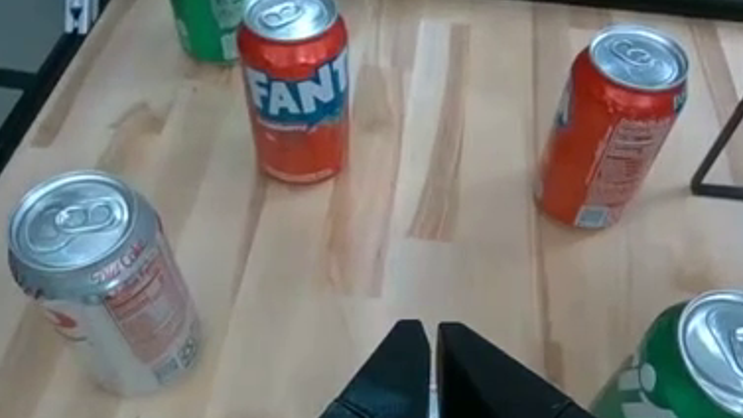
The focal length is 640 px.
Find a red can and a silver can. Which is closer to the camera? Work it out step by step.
Red can: pixel (292, 34), depth ~ 35.4 cm
Silver can: pixel (95, 269), depth ~ 26.6 cm
Comparison: 26.6 < 35.4
Closer to the camera: silver can
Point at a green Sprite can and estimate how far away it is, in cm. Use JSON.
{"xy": [708, 395], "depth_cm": 23.5}
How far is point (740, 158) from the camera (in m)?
0.475
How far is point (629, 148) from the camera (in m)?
0.361
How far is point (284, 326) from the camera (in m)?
0.383
